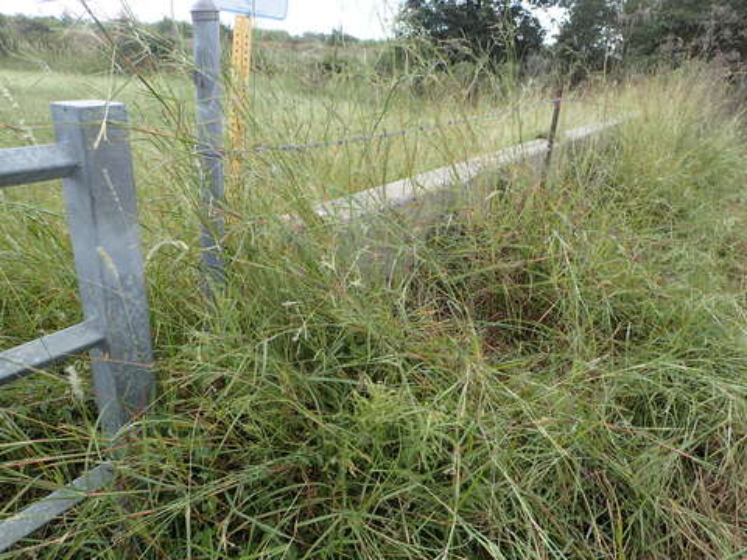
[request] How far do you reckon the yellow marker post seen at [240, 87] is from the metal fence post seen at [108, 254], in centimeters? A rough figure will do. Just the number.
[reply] 75
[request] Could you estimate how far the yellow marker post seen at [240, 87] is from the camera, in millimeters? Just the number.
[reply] 2256
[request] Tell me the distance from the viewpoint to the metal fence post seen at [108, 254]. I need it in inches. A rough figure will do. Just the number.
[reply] 73
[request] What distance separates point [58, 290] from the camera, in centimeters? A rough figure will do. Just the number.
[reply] 225
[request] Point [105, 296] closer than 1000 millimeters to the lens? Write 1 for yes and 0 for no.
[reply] 0
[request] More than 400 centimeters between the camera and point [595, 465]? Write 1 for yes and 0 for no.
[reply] 0
